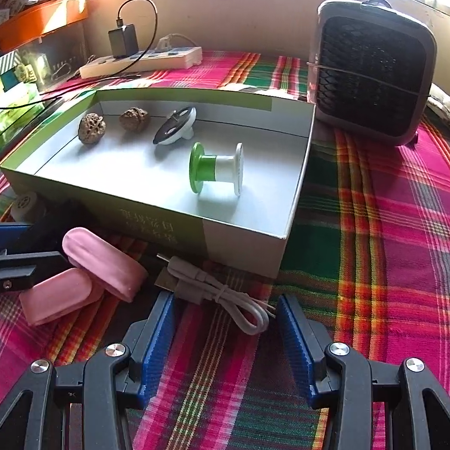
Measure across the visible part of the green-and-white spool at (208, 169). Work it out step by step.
Physical size ≈ 3.2 cm
Endpoints: (188, 169), (242, 169)
Apparent size = 242 - 188 = 54 px
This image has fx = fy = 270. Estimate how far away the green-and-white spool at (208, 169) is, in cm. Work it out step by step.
Distance from the camera = focal length · physical size / apparent size = 270 · 3.2 / 54 = 16.0 cm
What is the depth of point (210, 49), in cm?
47.4
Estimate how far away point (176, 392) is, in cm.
10.2
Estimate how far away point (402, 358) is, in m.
0.101
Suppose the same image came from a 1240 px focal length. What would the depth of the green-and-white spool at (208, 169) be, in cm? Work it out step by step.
Distance from the camera = focal length · physical size / apparent size = 1240 · 3.2 / 54 = 73.5 cm
